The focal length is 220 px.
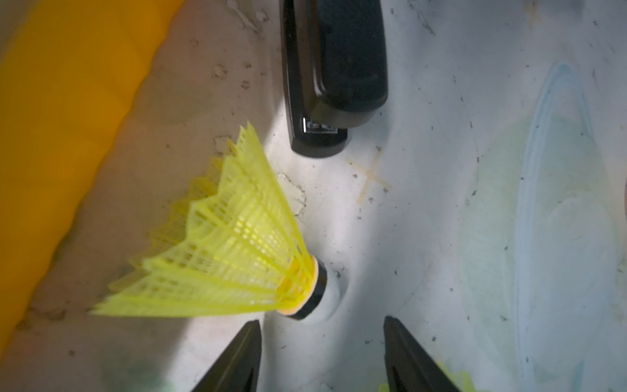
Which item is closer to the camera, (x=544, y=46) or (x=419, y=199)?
(x=419, y=199)

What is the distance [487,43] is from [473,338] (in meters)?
0.197

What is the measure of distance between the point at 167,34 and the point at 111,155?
0.182ft

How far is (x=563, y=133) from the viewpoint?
18.6 cm

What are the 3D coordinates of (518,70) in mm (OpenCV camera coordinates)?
(156, -94, 169)

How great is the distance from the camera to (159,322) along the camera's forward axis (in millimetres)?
97

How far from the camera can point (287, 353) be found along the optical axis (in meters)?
0.114

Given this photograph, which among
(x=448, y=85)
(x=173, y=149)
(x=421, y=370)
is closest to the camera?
(x=421, y=370)

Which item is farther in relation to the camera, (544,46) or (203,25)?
(544,46)

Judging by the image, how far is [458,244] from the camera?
150mm

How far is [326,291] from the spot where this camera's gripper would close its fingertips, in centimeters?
1.7

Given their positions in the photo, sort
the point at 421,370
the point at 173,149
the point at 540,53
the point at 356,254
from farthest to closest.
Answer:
1. the point at 540,53
2. the point at 356,254
3. the point at 173,149
4. the point at 421,370

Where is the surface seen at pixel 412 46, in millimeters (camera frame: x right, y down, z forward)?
(62, -91, 140)

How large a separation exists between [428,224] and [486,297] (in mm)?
73

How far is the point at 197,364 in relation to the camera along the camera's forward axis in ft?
0.334

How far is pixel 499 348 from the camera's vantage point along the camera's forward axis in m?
0.162

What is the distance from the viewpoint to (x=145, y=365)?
0.314ft

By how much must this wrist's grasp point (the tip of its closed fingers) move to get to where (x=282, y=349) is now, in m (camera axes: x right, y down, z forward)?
(-0.017, 0.021, 0.019)

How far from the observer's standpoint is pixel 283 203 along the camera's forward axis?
0.360ft

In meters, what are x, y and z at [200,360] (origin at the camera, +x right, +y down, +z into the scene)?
(-0.053, 0.069, 0.102)

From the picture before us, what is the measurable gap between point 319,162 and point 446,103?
99 mm

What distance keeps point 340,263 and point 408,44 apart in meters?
0.133

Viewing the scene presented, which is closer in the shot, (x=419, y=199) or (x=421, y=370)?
(x=421, y=370)

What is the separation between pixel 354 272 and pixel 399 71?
118 mm

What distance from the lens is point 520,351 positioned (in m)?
0.169

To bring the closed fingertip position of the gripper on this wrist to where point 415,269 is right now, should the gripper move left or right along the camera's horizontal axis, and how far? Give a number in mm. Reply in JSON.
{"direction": "right", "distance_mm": 63}

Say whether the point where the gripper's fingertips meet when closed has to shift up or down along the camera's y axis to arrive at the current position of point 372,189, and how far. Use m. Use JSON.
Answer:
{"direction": "up", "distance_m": 0.057}
